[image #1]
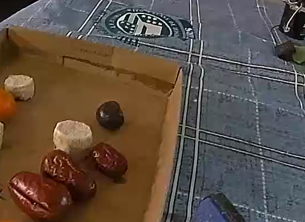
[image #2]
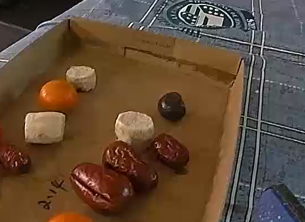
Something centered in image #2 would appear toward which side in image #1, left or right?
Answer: left
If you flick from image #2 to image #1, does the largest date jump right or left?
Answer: left
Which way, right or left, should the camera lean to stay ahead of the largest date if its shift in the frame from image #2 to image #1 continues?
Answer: left
